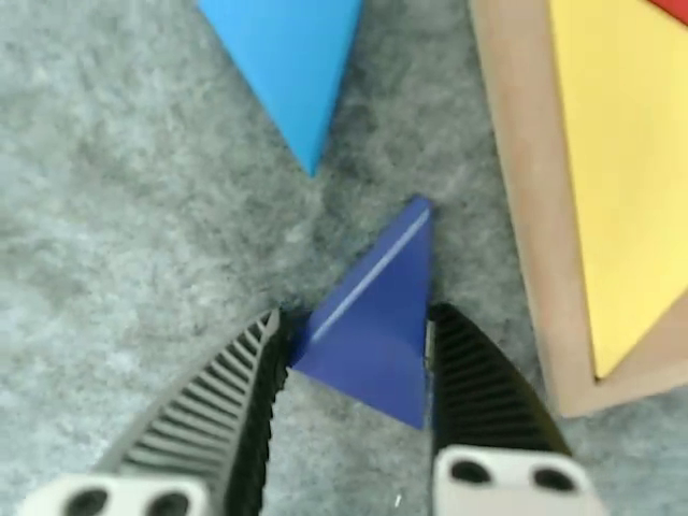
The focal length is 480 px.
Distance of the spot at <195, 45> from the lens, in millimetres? 85 millimetres.
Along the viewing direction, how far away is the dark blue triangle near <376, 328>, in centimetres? 11 centimetres.
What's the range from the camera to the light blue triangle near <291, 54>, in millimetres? 79 millimetres.
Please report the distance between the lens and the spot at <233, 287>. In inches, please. 4 inches.
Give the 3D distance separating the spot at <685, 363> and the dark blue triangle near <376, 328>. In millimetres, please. 77 millimetres.
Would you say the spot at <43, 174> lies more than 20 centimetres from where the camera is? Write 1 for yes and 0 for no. 0
